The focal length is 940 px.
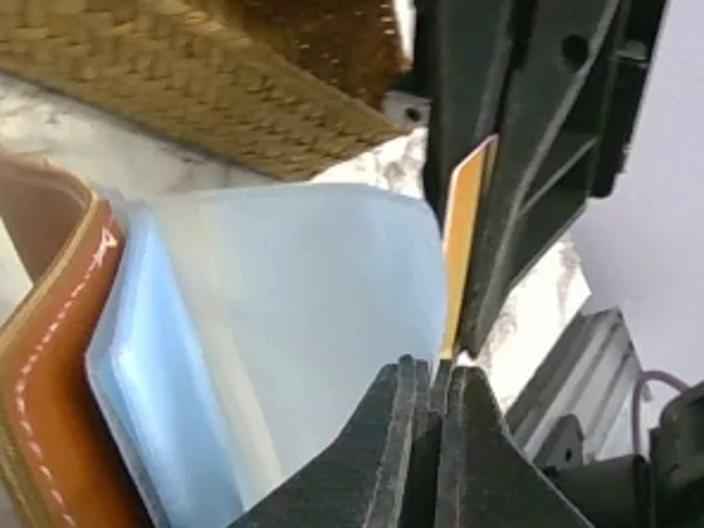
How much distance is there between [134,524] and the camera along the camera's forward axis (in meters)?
0.143

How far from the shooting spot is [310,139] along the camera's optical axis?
1.208 ft

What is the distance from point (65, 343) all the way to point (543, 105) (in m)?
0.140

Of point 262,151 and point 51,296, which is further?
point 262,151

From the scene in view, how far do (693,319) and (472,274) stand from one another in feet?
2.019

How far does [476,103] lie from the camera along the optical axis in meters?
0.239

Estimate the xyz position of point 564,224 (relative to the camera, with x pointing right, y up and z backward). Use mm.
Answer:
(64, 12, -276)

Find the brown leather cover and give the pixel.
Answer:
[44,365]

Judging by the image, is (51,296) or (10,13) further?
(10,13)

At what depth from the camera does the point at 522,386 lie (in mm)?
589

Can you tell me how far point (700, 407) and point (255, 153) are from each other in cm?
28.7

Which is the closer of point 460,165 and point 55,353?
point 55,353

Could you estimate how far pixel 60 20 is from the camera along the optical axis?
0.266 metres

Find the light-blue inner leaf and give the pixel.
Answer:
(269,317)

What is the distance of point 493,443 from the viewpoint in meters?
0.105

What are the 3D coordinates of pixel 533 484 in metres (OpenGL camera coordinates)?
(0.018, -0.022, -0.092)

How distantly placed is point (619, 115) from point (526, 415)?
342 mm

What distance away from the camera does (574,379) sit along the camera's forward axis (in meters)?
0.673

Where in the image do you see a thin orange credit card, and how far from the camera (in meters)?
(467, 215), 0.234 meters

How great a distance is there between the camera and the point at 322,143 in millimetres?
375
